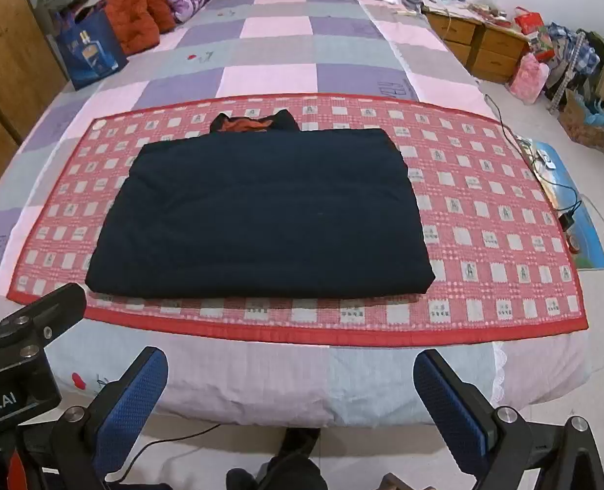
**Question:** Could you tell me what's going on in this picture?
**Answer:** A dark folded garment lies on a red-and-white checked mat on top of a bed, with black robot grippers in the foreground.

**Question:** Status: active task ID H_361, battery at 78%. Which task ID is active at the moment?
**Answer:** The active task ID is H_361.

**Question:** Can you see whether the blue bag seen at <90, 51> or the red-and-white checked mat seen at <488, 237> is farther from the camera?
**Answer:** The blue bag

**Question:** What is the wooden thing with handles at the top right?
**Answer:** A set of drawers

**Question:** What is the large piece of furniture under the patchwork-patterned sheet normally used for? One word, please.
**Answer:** Sleeping

**Question:** what's the real distance pixel <311, 255> to the blue bag seen at <90, 51>
Roughly is fine.
**Answer:** ~140 cm

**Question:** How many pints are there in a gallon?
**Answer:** There are 8 pints in a gallon.

**Question:** If you stretched a string from the red-and-white checked mat seen at <488, 237> straight to the dark navy padded garment seen at <263, 217>, how long would it be? Roughly is fine.
**Answer:** ~48 cm

